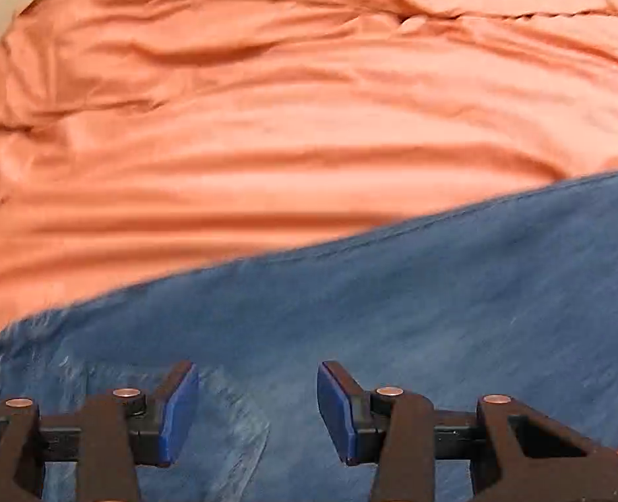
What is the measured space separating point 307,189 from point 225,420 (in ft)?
0.840

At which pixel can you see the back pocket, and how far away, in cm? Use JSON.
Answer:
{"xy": [235, 433], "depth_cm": 29.2}

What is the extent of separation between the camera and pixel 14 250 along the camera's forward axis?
1.472 feet

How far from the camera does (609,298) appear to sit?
1.110 ft

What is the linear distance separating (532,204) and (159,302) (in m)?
0.340

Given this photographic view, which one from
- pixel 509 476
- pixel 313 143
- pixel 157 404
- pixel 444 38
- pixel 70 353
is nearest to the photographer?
pixel 509 476

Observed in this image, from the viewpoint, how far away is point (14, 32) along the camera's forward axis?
768 mm

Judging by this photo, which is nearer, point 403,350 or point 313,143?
point 403,350

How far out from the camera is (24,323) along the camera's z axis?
1.141 feet

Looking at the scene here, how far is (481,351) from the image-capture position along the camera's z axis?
0.325 m

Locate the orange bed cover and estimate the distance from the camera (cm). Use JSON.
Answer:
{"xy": [255, 111], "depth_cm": 63.5}

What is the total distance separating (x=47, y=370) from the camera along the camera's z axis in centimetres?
31.5

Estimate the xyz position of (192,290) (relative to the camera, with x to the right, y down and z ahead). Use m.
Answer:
(-0.091, 0.031, 0.379)

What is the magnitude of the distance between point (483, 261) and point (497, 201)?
7.8cm

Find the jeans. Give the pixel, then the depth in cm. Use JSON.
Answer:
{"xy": [485, 301], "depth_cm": 35.8}

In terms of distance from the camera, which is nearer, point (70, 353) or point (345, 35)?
point (70, 353)

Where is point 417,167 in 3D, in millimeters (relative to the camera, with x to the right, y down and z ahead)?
(111, -85, 491)

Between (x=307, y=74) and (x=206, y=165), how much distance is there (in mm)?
249

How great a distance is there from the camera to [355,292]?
0.379 meters

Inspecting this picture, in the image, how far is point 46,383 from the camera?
307mm
